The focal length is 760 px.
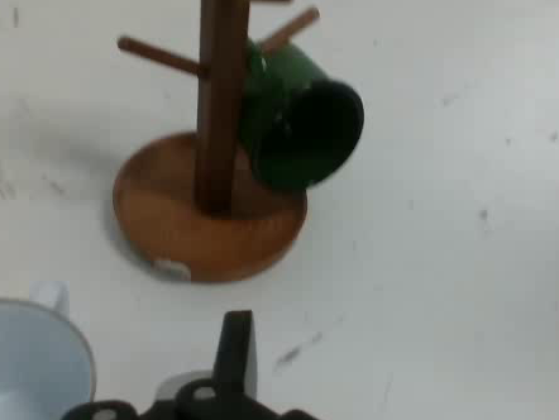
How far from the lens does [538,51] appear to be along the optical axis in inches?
31.34

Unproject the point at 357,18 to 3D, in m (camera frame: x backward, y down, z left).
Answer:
(-0.800, -0.198, -0.080)

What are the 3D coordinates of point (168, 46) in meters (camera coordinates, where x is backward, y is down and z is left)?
(-0.733, -0.155, 0.104)

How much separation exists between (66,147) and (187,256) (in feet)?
0.521

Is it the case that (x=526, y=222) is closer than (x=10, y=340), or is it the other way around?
(x=10, y=340)

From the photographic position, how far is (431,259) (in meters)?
0.594

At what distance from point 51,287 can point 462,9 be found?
0.565 m

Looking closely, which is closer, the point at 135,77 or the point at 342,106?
the point at 342,106

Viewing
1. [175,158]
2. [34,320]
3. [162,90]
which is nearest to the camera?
[34,320]

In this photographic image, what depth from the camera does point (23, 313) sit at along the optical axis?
414mm

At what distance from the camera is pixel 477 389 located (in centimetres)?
52.3

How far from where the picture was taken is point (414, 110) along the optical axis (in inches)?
28.01

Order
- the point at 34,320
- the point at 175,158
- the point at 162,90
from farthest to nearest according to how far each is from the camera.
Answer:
the point at 162,90 > the point at 175,158 > the point at 34,320

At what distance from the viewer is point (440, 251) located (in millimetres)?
601

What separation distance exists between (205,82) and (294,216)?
13.4 cm

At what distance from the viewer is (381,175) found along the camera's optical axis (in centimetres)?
65.0

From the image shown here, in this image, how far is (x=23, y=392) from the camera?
452mm

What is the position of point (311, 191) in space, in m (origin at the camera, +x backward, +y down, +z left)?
(-0.628, -0.015, -0.027)

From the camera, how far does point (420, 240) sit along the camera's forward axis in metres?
0.606

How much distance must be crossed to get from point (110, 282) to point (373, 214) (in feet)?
0.707

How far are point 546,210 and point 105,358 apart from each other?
0.380 m

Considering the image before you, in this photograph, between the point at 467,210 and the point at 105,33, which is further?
the point at 105,33

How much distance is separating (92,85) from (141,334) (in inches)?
10.34
